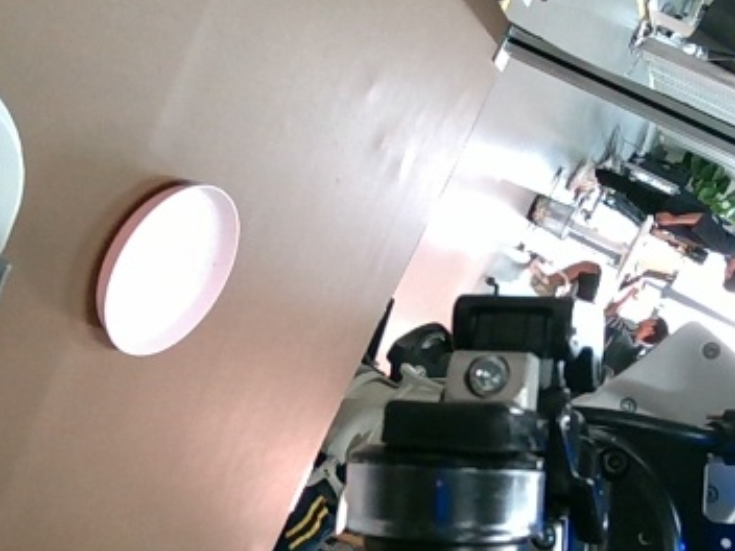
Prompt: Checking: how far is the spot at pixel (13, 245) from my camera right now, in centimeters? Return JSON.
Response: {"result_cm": 67.8}

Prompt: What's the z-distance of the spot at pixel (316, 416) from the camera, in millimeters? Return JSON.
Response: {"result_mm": 1460}

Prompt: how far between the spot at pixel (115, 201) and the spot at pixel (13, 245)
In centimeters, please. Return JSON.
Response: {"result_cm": 10.5}

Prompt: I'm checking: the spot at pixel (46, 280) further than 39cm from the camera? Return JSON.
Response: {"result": true}

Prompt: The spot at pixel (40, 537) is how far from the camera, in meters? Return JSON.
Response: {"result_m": 0.877}

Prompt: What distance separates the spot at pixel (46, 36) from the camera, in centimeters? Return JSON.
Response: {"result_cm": 62.4}

